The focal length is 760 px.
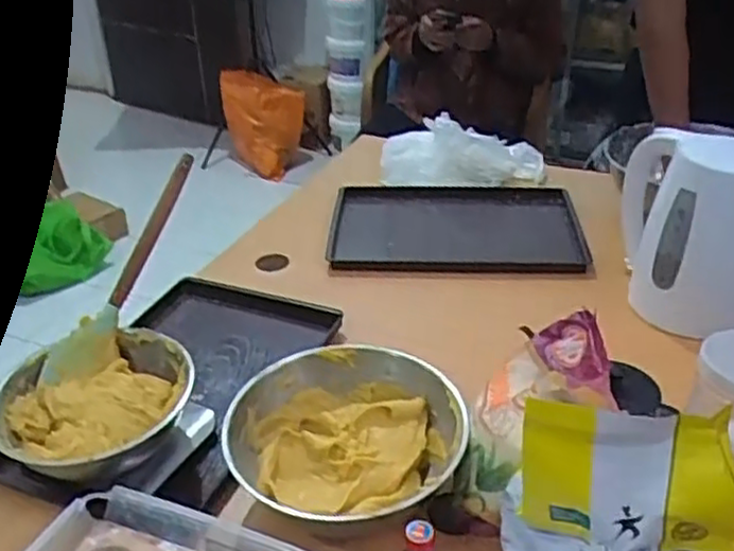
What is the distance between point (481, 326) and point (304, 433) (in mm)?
364

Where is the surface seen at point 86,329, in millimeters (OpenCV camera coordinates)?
(-295, 56, 803)

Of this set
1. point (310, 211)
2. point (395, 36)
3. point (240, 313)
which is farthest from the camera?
point (395, 36)

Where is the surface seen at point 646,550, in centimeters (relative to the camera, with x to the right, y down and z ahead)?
(20.4, 20.1, 55.9)

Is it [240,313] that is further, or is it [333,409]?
[240,313]

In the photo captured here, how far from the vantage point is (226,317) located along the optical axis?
1015mm

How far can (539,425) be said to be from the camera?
1.821ft

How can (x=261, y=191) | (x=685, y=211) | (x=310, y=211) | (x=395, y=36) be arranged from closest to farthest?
(x=685, y=211) < (x=310, y=211) < (x=395, y=36) < (x=261, y=191)

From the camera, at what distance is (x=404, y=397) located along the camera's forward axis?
0.783 metres

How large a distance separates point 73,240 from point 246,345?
182.1cm

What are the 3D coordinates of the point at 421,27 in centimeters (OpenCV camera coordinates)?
(14.6, -66.6, 204.7)

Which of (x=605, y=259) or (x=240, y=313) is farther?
(x=605, y=259)

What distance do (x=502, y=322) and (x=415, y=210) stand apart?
303mm

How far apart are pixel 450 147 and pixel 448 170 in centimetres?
3.8

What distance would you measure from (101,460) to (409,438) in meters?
0.281

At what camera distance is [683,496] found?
536mm

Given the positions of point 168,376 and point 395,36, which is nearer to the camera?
point 168,376

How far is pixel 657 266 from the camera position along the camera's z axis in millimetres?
951

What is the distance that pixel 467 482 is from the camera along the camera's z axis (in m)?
0.674

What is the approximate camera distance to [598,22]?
2.639 meters

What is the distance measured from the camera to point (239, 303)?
1.011 meters

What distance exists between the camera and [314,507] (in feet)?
2.219

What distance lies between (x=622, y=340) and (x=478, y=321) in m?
0.193
